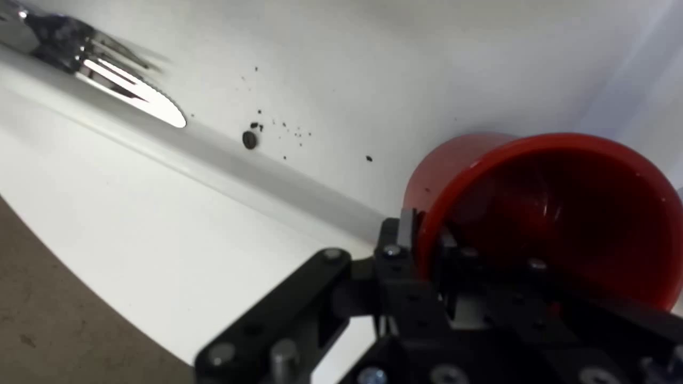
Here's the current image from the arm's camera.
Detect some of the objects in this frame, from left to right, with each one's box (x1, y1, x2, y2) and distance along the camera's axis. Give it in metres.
silver knife: [0, 0, 186, 127], 0.215 m
small black crumb: [242, 131, 257, 150], 0.227 m

